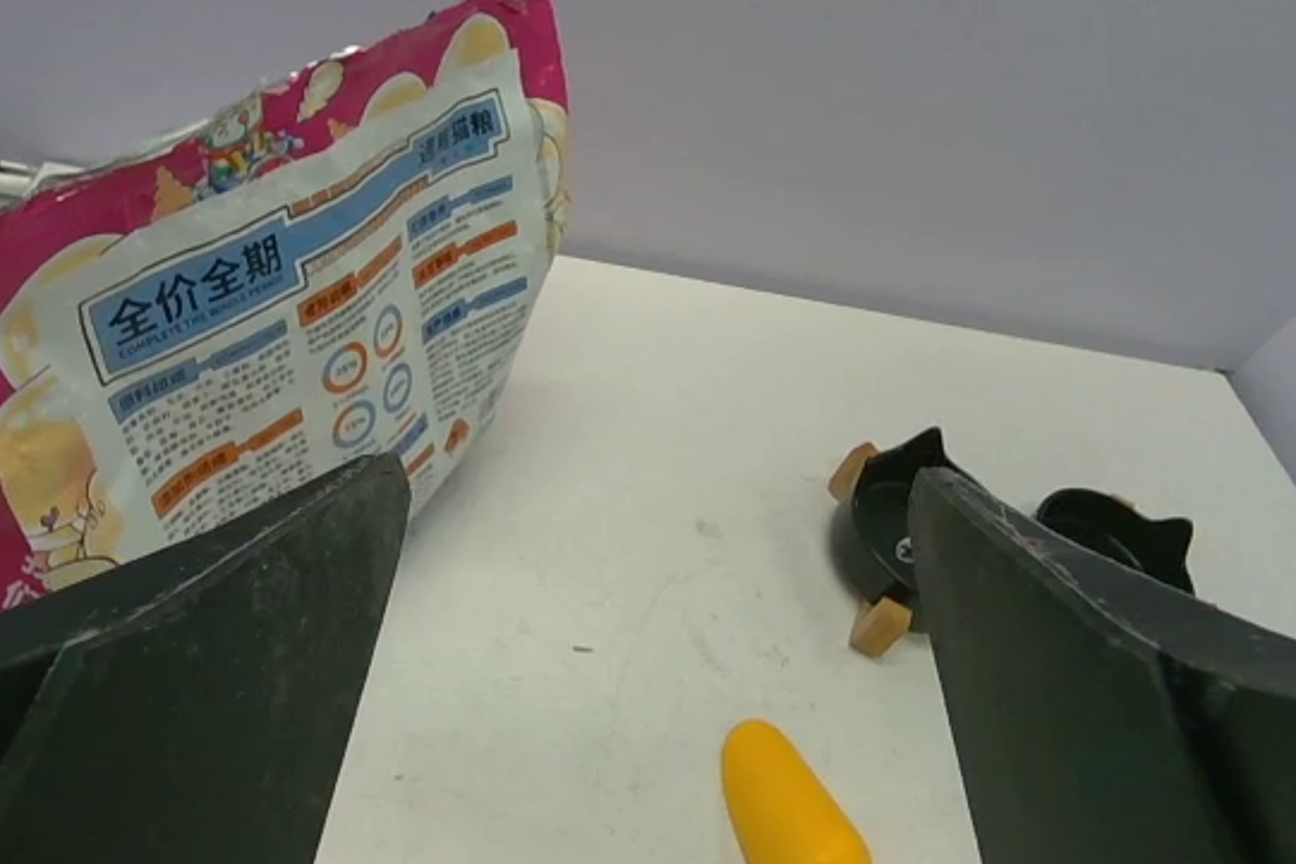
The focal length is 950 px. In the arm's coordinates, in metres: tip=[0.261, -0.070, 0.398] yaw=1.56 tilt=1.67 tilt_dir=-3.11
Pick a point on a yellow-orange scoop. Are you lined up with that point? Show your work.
Yellow-orange scoop: at (803, 853)
Going straight down, the gripper lands: below the picture
Error right in the picture ≈ 0.183 m
Error up in the picture ≈ 0.075 m
Picture right, in the arm's axes = (cos(yaw), sin(yaw)) = (cos(1.56), sin(1.56)) = (0.011, 1.000)
Picture up, in the arm's axes = (-sin(yaw), cos(yaw)) = (-1.000, 0.011)
Move = error right × picture right + error up × picture up = 0.183 × (0.011, 1.000) + 0.075 × (-1.000, 0.011) = (-0.073, 0.184) m
Goal = tip + move = (0.261, -0.070) + (-0.073, 0.184) = (0.188, 0.114) m
Distance to move = √((-0.073)² + 0.184²) = 0.198 m
Lined up (within 0.02 m)? 0.198 ≥ 0.02, so no
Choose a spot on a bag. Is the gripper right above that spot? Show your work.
Bag: at (276, 297)
Going straight down, the gripper lands: below the picture
Error right in the picture ≈ -0.109 m
Error up in the picture ≈ 0.171 m
Picture right, in the arm's axes = (cos(yaw), sin(yaw)) = (cos(1.56), sin(1.56)) = (0.011, 1.000)
Picture up, in the arm's axes = (-sin(yaw), cos(yaw)) = (-1.000, 0.011)
Move = error right × picture right + error up × picture up = -0.109 × (0.011, 1.000) + 0.171 × (-1.000, 0.011) = (-0.172, -0.107) m
Goal = tip + move = (0.261, -0.070) + (-0.172, -0.107) = (0.089, -0.177) m
Distance to move = √((-0.172)² + (-0.107)²) = 0.203 m
Lined up (within 0.02 m)? 0.203 ≥ 0.02, so no
